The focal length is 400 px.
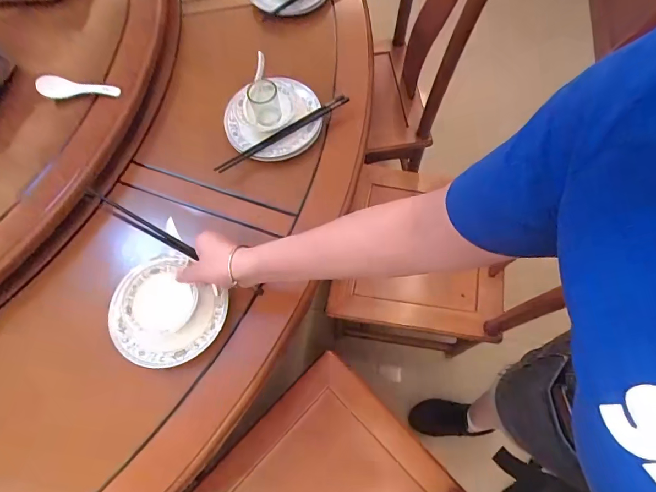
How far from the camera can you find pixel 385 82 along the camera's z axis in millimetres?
1227

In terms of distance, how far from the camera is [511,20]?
2.761ft

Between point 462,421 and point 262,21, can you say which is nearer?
point 262,21

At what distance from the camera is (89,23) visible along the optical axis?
2.440 ft

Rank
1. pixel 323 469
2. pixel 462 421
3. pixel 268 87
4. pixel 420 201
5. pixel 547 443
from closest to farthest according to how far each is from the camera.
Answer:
pixel 420 201, pixel 547 443, pixel 268 87, pixel 462 421, pixel 323 469

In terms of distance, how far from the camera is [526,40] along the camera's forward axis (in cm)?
94.9

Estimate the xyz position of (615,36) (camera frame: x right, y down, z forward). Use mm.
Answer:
(854, -624, 1184)

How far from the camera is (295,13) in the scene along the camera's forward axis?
2.649 feet

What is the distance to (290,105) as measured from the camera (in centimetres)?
68.1

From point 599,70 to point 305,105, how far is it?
527mm

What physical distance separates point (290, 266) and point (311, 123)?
29.8 centimetres

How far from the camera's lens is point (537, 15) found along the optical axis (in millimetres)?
894

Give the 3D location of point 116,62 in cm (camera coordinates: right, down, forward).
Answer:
(-39.0, -33.9, 73.5)

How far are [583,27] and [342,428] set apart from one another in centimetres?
142.3

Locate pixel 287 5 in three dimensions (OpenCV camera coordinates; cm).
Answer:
(-8.2, -48.0, 79.4)

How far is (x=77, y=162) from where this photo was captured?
690 mm

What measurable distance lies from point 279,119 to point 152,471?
2.425 ft

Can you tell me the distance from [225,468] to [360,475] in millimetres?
705

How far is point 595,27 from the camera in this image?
3.633 feet

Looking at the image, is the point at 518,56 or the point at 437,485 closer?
the point at 437,485

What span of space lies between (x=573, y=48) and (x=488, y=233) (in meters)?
1.073

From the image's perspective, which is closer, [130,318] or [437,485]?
[130,318]

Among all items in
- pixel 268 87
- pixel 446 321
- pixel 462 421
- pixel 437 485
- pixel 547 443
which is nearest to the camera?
pixel 547 443
